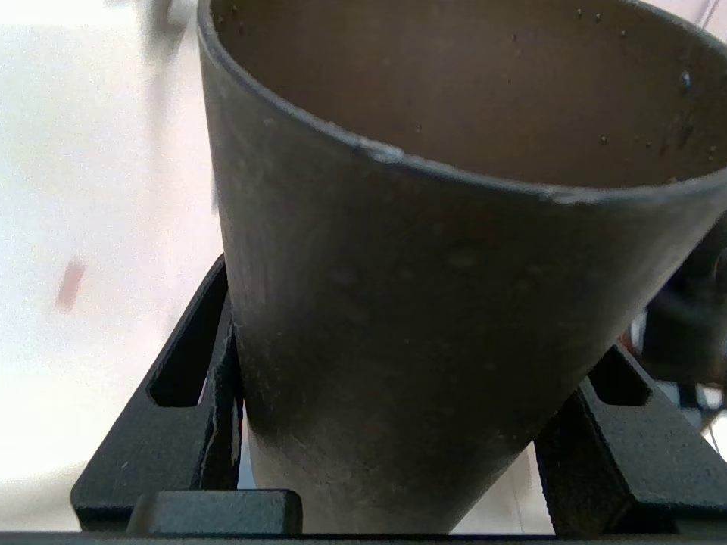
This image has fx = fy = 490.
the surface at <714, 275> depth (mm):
423
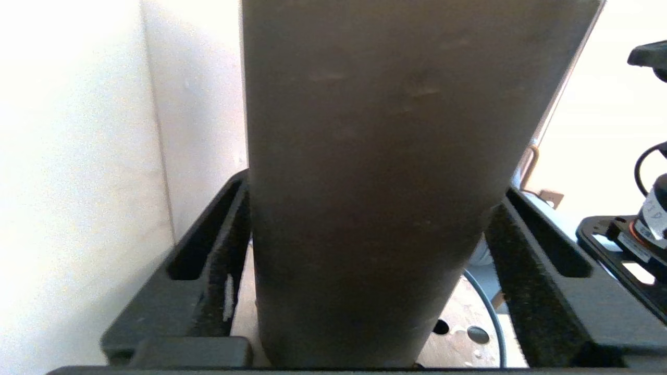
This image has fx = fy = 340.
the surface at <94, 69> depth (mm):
63
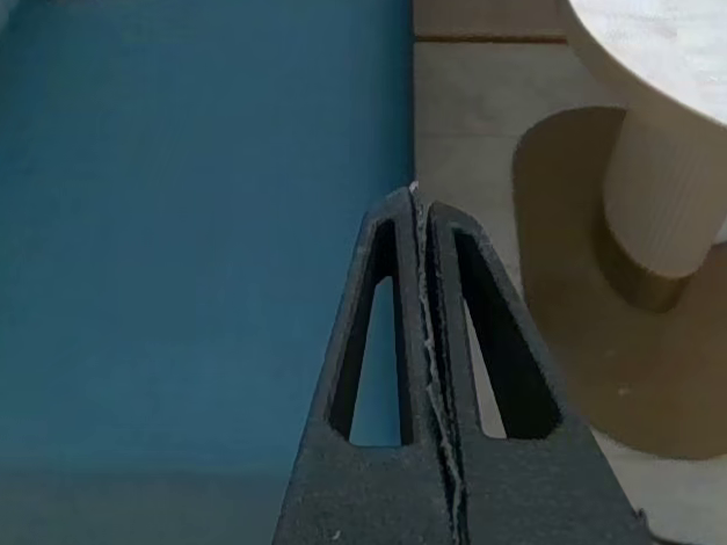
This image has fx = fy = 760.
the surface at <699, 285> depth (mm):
1160
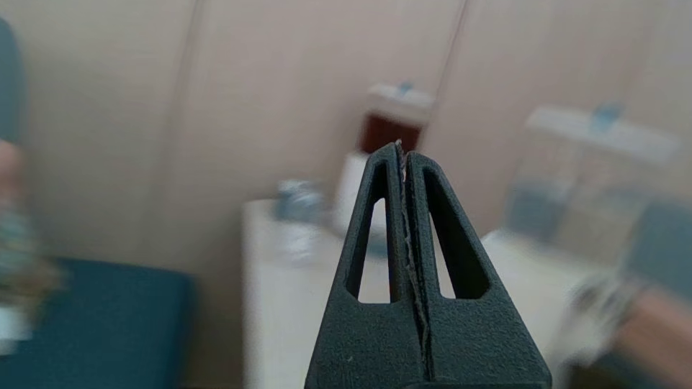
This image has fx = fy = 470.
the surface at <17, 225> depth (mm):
1103
